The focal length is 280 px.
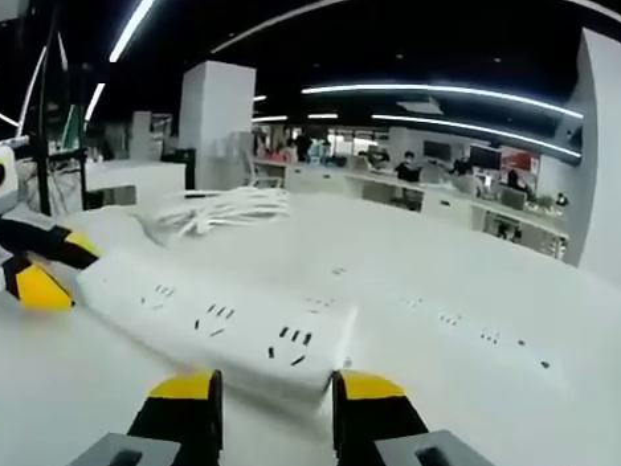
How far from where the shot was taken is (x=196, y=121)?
13.327ft

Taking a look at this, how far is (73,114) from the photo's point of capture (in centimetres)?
96.6

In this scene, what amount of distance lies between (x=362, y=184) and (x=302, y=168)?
0.621m

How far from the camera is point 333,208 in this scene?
0.699 m

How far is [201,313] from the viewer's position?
0.152 m

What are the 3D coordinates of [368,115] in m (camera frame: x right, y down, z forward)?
(1.116, -2.166, 4.810)

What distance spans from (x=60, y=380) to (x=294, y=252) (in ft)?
0.964

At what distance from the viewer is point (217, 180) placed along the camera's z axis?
14.049ft

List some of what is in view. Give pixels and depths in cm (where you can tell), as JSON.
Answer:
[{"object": "coiled white cable", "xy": [220, 211]}, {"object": "long white power strip", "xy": [238, 319], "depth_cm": 14.8}]

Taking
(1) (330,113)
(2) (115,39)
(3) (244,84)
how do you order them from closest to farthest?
(2) (115,39)
(3) (244,84)
(1) (330,113)

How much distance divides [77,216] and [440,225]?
855 mm

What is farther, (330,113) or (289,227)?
(330,113)

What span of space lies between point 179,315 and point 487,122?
17.122ft

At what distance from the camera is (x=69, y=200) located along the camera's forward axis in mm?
1273

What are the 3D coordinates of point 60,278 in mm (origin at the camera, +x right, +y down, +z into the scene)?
(-240, 40, 188)

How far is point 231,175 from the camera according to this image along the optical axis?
3.798 m

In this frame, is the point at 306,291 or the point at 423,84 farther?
the point at 423,84

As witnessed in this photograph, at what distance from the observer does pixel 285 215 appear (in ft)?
1.669
